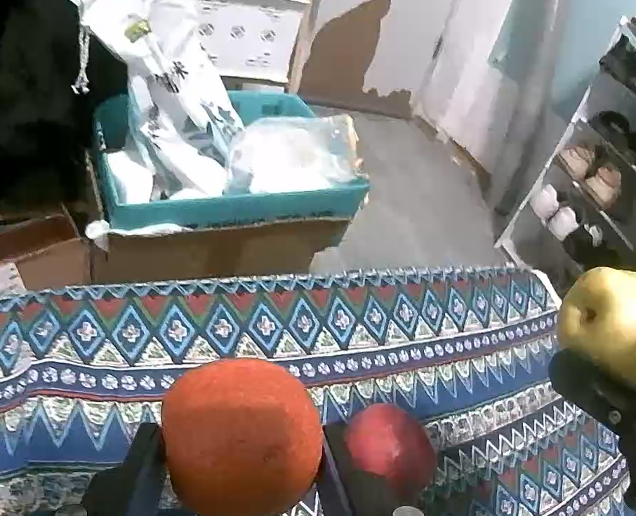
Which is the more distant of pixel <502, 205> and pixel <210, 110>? pixel <502, 205>
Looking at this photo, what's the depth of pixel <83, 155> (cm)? 53.7
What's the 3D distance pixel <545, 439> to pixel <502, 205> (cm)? 129.6
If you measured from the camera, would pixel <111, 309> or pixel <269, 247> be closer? pixel <111, 309>
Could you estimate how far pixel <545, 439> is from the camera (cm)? 37.7
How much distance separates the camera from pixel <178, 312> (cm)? 32.3
